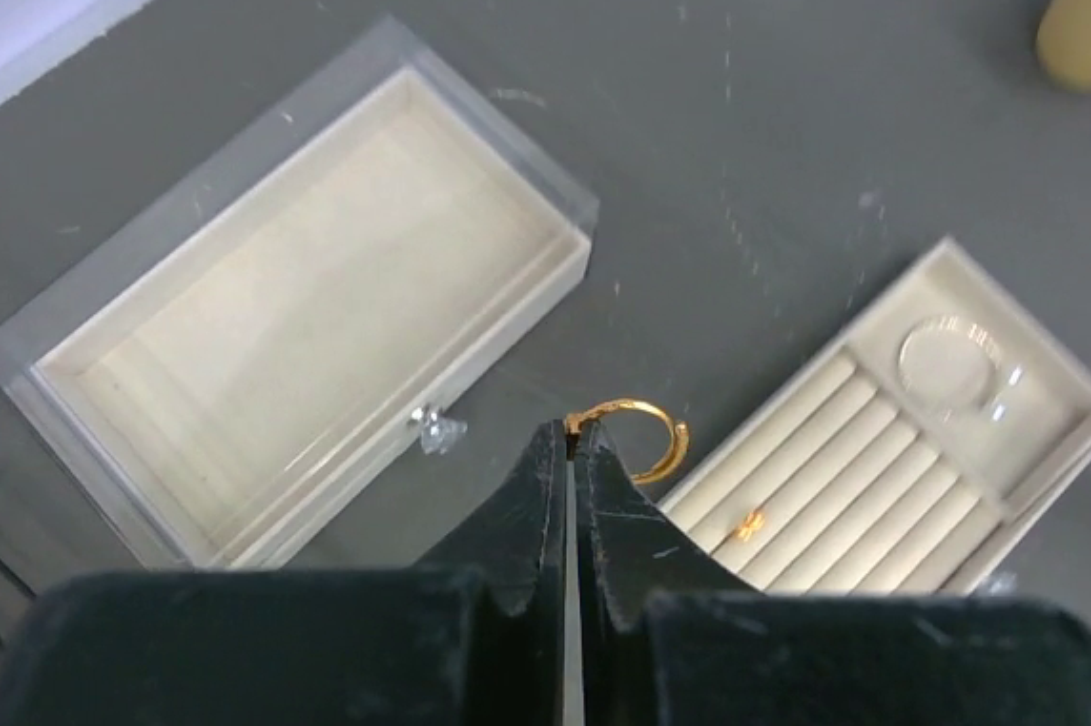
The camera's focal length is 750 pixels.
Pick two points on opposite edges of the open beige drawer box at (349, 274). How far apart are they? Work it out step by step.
True span ~ 24.0 cm
Opposite edges: (85, 490), (523, 133)
Apparent span = sqrt((523 - 85)**2 + (490 - 133)**2) = 565 px
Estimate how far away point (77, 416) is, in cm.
32.7
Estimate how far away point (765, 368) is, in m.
0.415
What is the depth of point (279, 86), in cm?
44.3
